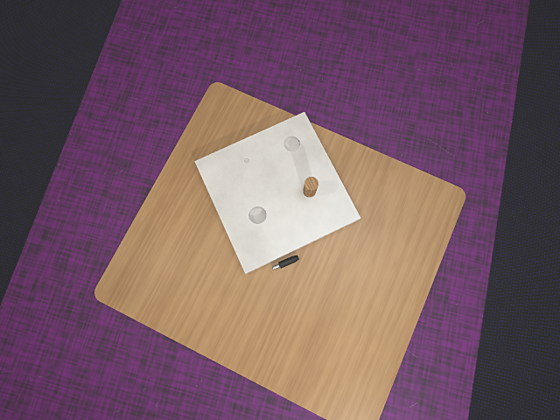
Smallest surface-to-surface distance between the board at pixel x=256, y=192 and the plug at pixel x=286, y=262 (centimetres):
0.5
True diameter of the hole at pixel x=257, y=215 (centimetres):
2.6
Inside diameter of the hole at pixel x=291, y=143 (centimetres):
2.4
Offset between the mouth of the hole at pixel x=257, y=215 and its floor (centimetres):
1.1
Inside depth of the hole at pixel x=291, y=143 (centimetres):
0.6
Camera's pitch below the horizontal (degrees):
78
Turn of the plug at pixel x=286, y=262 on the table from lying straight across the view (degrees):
23
